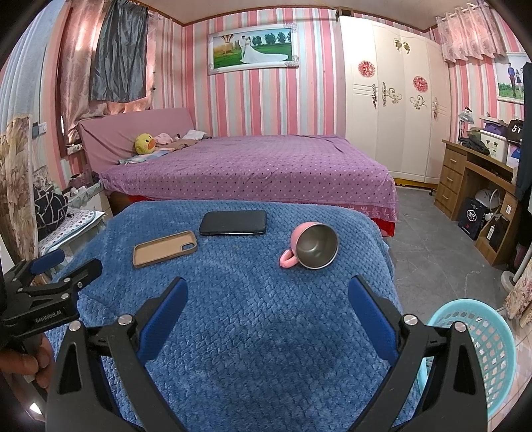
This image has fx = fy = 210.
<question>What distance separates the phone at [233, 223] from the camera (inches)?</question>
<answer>18.5 inches</answer>
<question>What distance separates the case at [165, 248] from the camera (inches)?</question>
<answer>16.1 inches</answer>
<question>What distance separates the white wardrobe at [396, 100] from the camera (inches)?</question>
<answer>69.5 inches</answer>
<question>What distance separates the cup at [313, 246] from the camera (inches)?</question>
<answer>14.2 inches</answer>
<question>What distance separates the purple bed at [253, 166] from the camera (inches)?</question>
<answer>43.4 inches</answer>
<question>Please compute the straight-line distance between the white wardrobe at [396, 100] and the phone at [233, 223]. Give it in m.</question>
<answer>2.503 metres</answer>
